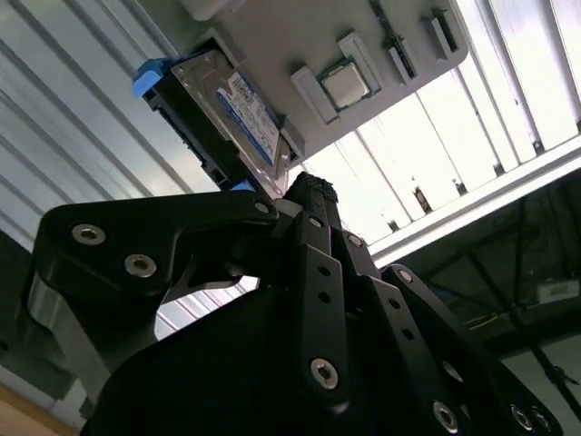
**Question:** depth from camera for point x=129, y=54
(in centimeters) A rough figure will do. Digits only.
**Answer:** 32

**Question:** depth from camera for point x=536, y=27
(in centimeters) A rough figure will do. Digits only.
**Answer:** 30

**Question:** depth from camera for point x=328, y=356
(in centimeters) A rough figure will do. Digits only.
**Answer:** 7

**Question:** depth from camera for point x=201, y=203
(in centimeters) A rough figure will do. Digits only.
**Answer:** 10

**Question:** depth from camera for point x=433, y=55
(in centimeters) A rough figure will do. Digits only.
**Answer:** 30

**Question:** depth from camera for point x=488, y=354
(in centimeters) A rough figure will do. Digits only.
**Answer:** 10

